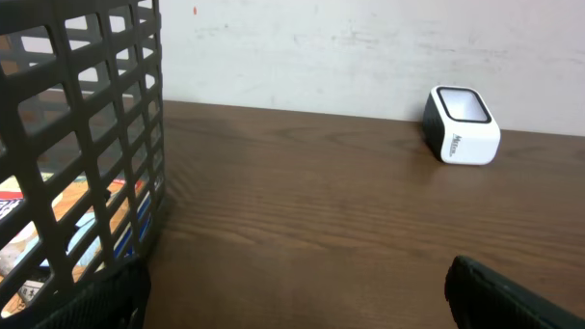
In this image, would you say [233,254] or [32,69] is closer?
[32,69]

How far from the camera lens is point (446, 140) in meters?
0.459

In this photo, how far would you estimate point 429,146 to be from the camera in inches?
20.60

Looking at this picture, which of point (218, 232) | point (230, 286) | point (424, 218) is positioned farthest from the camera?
point (424, 218)

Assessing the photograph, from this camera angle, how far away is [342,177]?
1.416 ft

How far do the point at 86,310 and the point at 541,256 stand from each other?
0.409m

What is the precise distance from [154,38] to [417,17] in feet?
1.474

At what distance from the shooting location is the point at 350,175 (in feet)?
1.435

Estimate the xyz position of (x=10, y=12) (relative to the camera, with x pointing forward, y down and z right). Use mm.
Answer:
(105, -51, -95)

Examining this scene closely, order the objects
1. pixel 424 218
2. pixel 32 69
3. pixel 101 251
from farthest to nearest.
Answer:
1. pixel 424 218
2. pixel 101 251
3. pixel 32 69

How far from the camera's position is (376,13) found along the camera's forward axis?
51.7 centimetres

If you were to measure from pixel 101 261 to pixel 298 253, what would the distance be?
175mm

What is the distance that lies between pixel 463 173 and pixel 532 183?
0.099 m

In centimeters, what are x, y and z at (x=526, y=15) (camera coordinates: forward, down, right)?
(50.4, -24.5, 38.6)

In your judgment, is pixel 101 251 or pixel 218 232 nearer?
pixel 101 251

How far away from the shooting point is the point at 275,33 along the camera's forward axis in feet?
1.781

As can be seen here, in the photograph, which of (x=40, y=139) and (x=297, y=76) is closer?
(x=40, y=139)

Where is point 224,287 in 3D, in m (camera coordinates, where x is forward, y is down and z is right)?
(0.275, 0.108, -0.060)

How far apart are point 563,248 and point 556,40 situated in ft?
1.261

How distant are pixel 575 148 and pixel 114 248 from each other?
2.393 ft

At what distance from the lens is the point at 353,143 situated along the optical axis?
51.5 centimetres

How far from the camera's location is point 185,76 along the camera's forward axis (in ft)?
1.951

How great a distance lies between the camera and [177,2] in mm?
528
